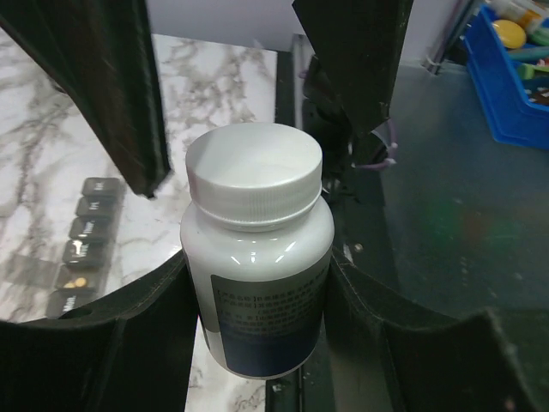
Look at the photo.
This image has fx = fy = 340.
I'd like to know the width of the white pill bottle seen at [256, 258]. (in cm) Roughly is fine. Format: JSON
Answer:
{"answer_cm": 4}
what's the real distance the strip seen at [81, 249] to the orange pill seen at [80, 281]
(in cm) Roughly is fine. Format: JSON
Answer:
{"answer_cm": 3}
